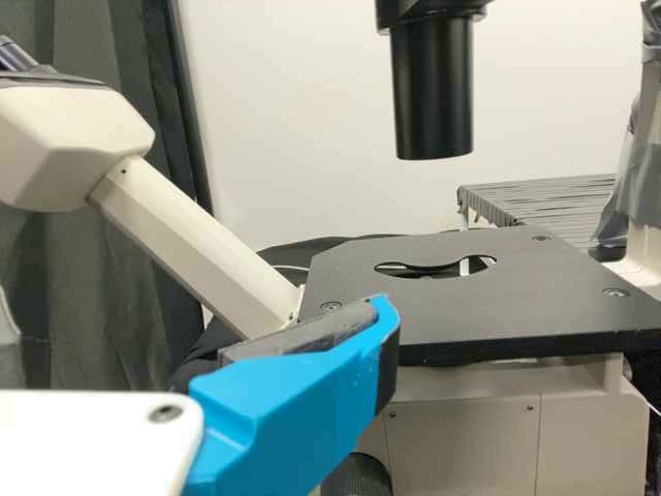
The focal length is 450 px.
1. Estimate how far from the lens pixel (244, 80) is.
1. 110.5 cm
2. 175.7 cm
1
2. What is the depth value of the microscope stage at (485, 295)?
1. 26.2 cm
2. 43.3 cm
1
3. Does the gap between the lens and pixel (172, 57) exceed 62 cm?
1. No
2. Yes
2
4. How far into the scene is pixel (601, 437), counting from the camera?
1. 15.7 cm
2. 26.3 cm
2
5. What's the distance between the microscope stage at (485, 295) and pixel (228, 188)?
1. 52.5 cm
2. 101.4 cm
2
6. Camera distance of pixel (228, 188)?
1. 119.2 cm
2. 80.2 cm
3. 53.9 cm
1
